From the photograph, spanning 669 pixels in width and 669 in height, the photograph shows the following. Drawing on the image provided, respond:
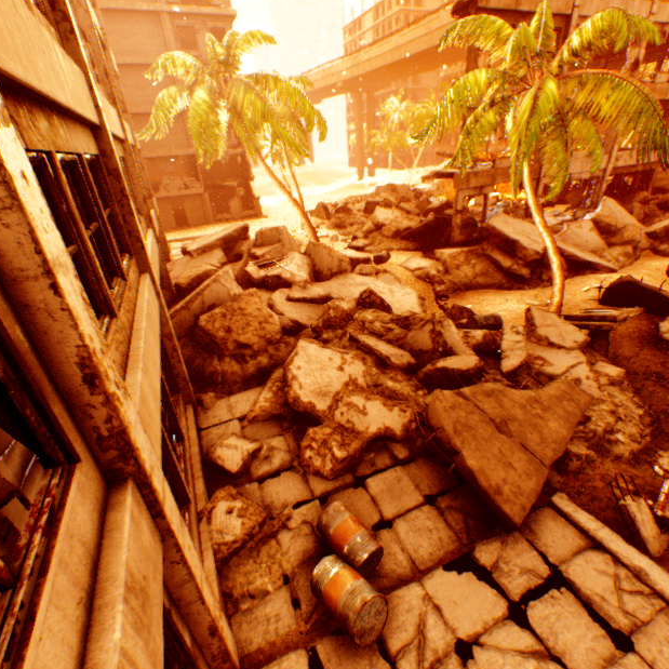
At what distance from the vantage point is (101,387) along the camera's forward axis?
6.47ft

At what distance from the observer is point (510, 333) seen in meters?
8.51

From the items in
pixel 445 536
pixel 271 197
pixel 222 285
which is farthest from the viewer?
pixel 271 197

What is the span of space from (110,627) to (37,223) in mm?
1881

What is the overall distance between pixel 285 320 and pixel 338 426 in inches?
153

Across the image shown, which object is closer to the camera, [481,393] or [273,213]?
[481,393]

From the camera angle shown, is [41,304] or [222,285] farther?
[222,285]

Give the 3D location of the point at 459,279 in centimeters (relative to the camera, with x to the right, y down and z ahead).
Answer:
(534, -236, 1478)

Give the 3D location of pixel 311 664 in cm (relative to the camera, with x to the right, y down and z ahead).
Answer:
(-26, 381, 404)

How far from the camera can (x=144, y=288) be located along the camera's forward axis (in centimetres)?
558

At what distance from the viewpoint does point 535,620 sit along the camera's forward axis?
4.29 m

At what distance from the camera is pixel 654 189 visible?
22.1m

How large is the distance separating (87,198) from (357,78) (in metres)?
72.4

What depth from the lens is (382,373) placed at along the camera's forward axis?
798cm

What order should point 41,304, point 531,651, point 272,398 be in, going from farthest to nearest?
1. point 272,398
2. point 531,651
3. point 41,304

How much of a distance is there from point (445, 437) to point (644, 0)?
2222 cm

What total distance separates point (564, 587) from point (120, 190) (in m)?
8.72

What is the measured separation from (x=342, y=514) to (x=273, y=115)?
16577 millimetres

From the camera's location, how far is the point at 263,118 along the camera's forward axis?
15.6 meters

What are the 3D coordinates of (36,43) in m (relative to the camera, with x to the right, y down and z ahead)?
(-2.42, -2.36, 2.76)

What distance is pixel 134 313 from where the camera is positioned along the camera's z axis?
4573mm

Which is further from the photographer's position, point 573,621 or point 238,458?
point 238,458

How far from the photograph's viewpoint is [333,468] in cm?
621
